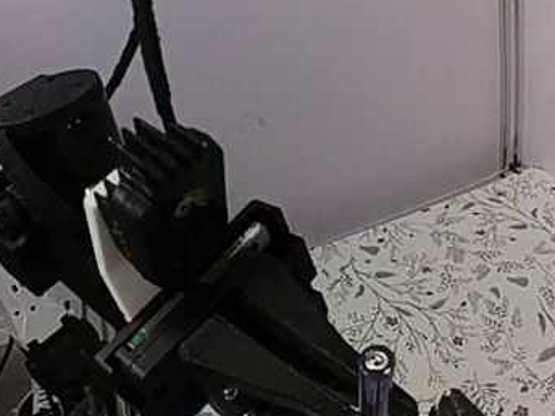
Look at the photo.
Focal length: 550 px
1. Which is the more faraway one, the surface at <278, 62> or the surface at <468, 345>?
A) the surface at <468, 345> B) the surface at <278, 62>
B
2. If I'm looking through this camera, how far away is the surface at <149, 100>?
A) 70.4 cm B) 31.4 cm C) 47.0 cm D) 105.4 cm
A
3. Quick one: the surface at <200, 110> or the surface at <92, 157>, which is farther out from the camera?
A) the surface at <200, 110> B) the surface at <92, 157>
A
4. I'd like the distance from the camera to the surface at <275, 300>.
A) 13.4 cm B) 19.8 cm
B
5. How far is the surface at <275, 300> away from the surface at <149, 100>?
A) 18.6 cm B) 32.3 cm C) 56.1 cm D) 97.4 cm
C
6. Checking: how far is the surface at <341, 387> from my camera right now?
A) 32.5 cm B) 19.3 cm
B
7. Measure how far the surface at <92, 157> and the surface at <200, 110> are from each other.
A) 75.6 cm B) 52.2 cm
B
